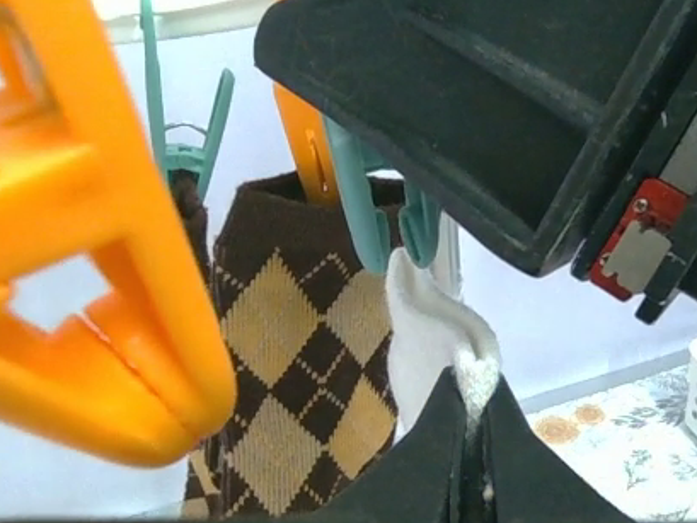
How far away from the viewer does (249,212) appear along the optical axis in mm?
216

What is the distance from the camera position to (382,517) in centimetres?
7.9

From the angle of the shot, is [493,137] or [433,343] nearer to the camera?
[493,137]

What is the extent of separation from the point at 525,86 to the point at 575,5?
0.015 metres

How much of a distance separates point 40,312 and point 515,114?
44.5 cm

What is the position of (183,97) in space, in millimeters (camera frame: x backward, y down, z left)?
(-476, -99, 96)

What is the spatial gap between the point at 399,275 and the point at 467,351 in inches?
1.38

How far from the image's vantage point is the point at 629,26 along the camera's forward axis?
108mm

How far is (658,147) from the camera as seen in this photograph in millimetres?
106

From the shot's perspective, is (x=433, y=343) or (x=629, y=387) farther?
(x=629, y=387)

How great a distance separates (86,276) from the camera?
1.656ft

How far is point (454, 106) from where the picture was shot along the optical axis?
4.94 inches

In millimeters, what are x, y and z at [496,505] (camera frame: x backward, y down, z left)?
(-80, 28, -17)

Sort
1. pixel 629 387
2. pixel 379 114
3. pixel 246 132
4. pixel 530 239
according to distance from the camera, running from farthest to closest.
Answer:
pixel 629 387
pixel 246 132
pixel 379 114
pixel 530 239

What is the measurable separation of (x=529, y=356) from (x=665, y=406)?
139 millimetres

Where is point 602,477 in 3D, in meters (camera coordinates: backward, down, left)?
(-0.572, 0.179, -0.209)

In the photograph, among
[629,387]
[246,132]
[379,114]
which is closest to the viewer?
[379,114]

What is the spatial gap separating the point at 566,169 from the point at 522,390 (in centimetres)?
59.3

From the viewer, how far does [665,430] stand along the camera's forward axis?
61.4cm

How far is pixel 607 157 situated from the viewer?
4.02 inches

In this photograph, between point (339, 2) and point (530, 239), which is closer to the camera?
point (530, 239)

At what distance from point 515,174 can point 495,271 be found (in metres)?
0.501

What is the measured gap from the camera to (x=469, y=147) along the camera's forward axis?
12.3cm
